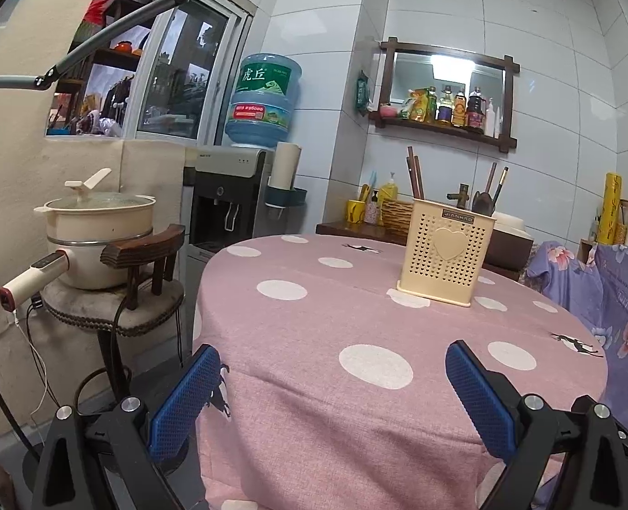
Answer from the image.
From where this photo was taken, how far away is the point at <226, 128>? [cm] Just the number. 100.2
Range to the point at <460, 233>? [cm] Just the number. 39.4
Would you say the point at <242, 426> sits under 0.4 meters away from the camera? Yes
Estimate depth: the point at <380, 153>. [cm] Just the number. 138.8
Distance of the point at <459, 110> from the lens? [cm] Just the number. 109.5
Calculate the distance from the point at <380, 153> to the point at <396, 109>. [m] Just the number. 0.255
